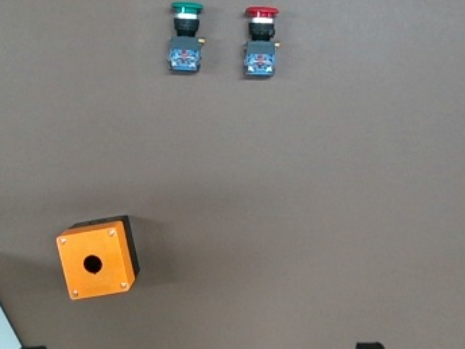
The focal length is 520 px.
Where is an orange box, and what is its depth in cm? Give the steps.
Position in the image: (97, 249)
Endpoints: (62, 265), (134, 250)
Span in pixels = sqrt((134 - 62)**2 + (265 - 250)**2) = 74 px
Real span ~ 8.3 cm
Depth = focal length * real span / span in pixels = 520 * 8.3 / 74 = 58.3 cm
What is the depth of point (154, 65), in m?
0.63
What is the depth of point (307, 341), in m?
0.68
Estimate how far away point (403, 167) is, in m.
0.64
